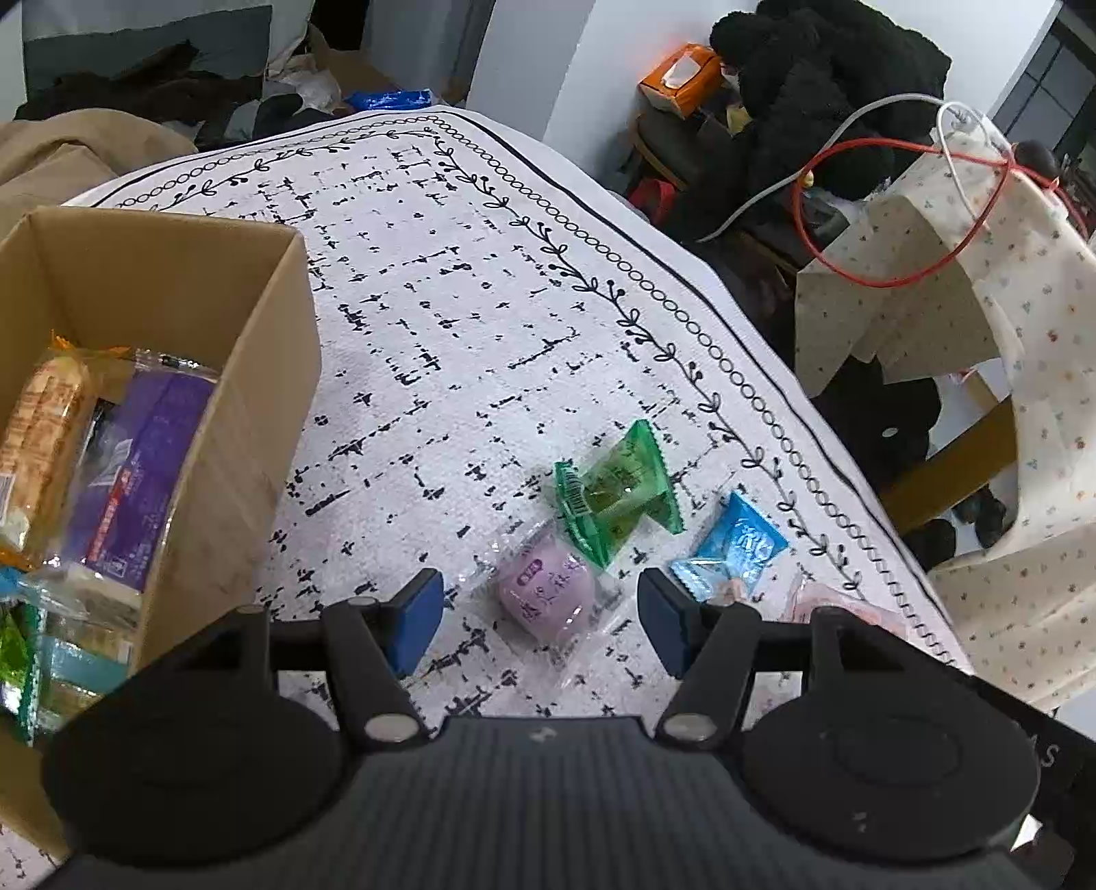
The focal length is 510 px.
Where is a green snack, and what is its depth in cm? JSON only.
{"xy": [617, 490], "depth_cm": 20.6}
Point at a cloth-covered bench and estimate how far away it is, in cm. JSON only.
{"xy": [480, 329], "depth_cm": 27.3}
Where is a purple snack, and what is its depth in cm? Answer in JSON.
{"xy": [546, 594], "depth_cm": 17.7}
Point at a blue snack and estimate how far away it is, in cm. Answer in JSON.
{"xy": [730, 548], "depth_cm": 23.5}
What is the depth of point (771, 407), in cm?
30.6
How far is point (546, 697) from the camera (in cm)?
18.6
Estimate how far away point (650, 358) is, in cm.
29.7
